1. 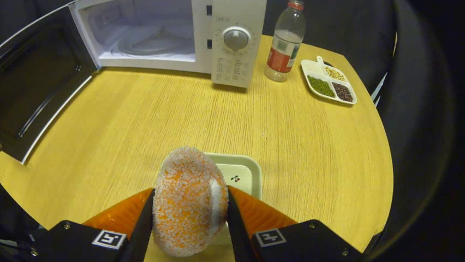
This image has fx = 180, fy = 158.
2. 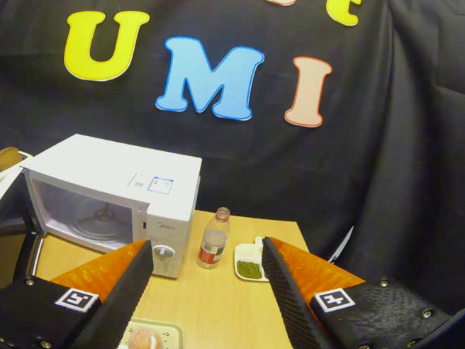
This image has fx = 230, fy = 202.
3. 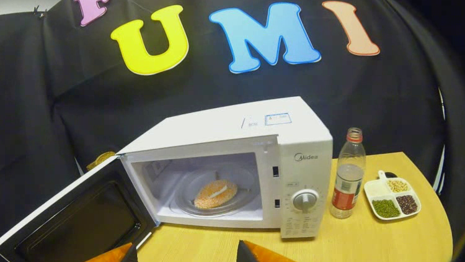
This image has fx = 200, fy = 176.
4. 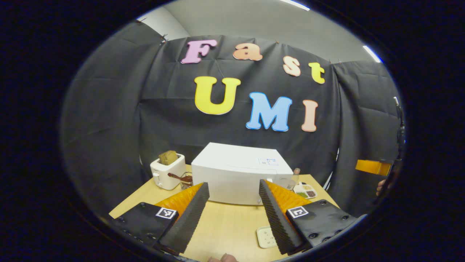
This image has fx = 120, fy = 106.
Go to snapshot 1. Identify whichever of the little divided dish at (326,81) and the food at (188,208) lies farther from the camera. the little divided dish
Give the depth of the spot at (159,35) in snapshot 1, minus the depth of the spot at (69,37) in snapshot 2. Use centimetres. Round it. -11 cm
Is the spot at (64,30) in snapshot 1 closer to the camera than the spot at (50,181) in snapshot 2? yes
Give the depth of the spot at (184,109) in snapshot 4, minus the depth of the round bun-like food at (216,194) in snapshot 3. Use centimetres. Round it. 37 cm
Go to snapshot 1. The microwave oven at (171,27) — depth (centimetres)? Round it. 42 cm
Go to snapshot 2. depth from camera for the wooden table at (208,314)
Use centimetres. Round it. 43 cm
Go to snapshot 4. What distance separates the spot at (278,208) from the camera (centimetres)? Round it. 7 cm
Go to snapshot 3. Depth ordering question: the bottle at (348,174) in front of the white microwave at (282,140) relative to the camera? no
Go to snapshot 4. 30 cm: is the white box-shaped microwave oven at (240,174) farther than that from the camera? yes
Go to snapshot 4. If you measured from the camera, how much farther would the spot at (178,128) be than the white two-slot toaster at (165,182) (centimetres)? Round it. 37 cm
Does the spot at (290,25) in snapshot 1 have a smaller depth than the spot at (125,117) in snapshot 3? yes
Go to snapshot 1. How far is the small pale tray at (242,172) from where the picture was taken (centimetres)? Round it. 27 cm
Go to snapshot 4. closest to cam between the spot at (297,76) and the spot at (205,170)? the spot at (205,170)
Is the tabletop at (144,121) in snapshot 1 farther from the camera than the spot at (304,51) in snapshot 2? no
